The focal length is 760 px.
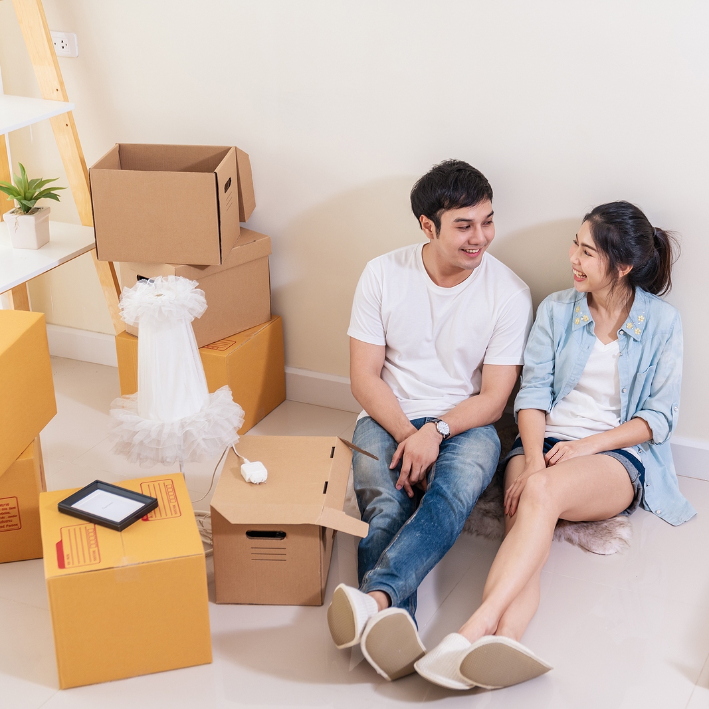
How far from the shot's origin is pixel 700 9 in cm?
187

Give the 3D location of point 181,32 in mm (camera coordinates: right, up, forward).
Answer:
(-558, 1039, 2461)

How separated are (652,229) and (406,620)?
119 cm

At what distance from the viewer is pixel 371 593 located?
1625 mm

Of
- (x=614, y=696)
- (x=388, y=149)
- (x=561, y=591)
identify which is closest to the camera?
(x=614, y=696)

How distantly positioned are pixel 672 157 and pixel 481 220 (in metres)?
0.54

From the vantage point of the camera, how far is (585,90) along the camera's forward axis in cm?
204

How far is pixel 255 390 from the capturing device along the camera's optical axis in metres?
2.63

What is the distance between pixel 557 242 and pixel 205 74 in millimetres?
1254

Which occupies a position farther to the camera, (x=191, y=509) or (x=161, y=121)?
(x=161, y=121)

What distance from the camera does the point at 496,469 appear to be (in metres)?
2.09

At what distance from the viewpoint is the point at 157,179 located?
221 centimetres

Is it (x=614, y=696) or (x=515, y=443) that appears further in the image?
(x=515, y=443)

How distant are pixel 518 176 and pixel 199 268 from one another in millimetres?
1001

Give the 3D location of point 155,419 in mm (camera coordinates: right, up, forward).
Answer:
(-492, -161, 1881)

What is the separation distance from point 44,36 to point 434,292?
1.48 metres

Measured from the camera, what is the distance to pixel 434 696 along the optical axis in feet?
5.11

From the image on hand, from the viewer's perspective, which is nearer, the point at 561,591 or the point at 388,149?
the point at 561,591

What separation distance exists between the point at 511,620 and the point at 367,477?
0.52m

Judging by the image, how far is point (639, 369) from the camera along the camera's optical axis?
205 cm

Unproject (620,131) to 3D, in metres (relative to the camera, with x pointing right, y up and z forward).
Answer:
(0.72, 0.60, 2.05)

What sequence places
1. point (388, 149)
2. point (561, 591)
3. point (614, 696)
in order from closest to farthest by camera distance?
point (614, 696)
point (561, 591)
point (388, 149)

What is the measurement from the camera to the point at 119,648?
157cm
